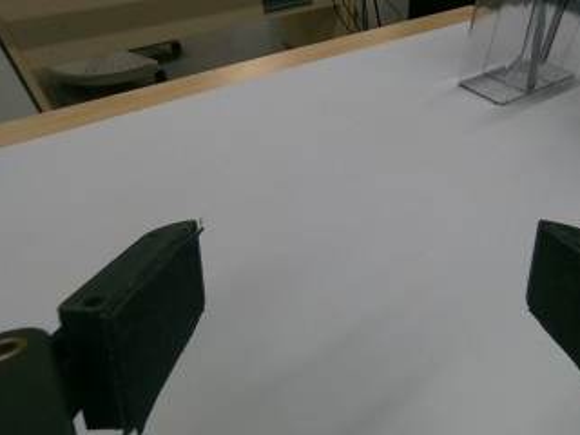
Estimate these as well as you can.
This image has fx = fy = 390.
Q1. Along the viewing direction, how far away is point [93, 66], in inches? Number only.
A1. 70.1

Q2. How far does point [535, 415] sit from point [448, 365], in inches? Number only.
A2. 1.6

Q3. Tell me by how much point [472, 118] is farther from the camera than point [448, 365]. (Unit: inches) Number only.
A3. 6.3

